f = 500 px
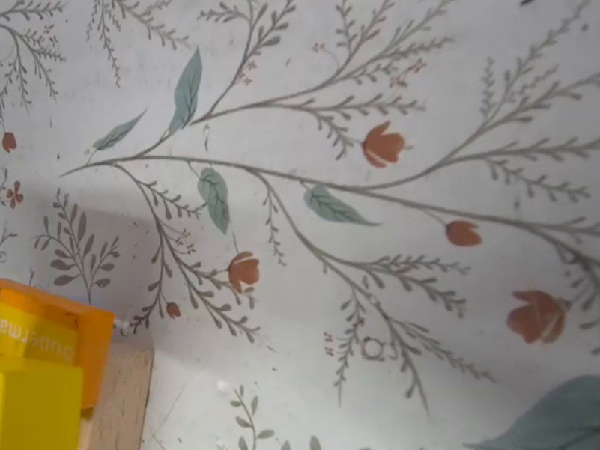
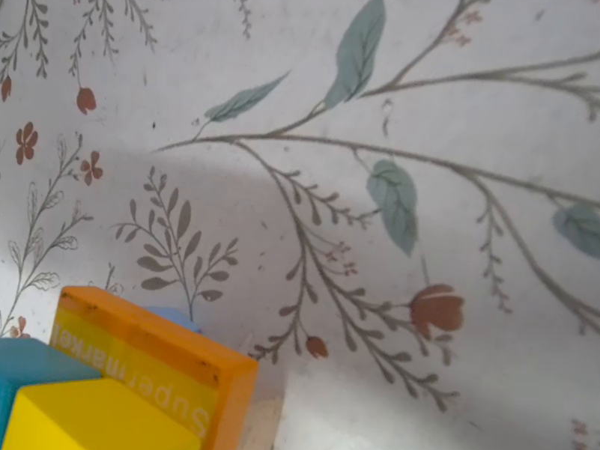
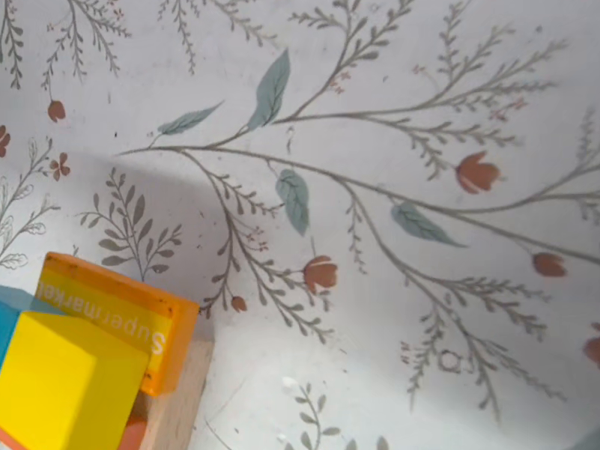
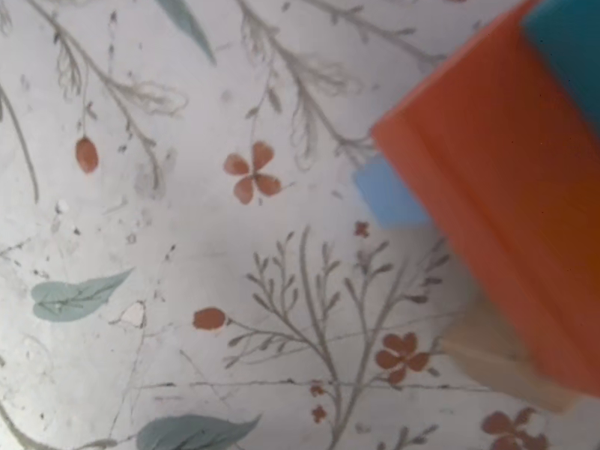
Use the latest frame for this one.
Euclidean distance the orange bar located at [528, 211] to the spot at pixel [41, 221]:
4.0 inches
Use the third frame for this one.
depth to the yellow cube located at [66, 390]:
4.5 inches
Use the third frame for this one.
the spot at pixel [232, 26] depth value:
8.1 inches
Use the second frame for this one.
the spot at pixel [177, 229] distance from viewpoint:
6.5 inches
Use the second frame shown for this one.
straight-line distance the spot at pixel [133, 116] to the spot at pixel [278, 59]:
2.2 inches
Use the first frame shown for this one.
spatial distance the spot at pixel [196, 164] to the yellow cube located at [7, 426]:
4.1 inches
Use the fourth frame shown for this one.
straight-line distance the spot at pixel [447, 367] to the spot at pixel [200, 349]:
2.5 inches
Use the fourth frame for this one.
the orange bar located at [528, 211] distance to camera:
3.8 inches
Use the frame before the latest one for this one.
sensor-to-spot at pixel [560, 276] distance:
6.5 inches
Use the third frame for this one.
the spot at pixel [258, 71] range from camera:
7.9 inches
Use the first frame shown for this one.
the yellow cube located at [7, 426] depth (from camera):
4.1 inches
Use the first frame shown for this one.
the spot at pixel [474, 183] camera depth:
5.8 inches
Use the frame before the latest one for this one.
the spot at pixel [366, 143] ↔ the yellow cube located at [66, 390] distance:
4.9 inches
